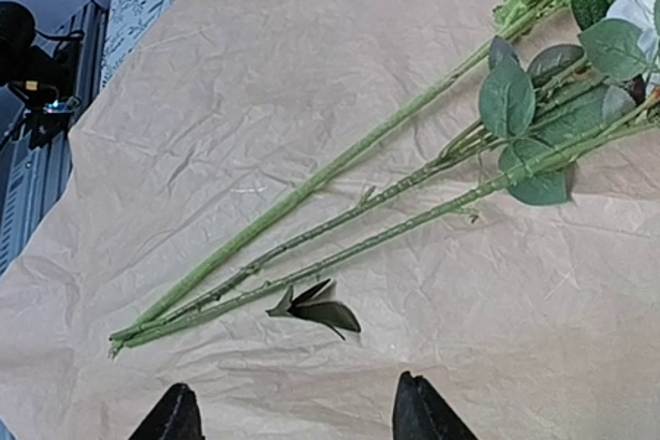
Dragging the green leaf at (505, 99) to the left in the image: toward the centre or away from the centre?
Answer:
Toward the centre
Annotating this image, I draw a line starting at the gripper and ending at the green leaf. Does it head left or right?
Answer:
Right
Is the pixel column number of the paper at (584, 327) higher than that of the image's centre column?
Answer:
Yes
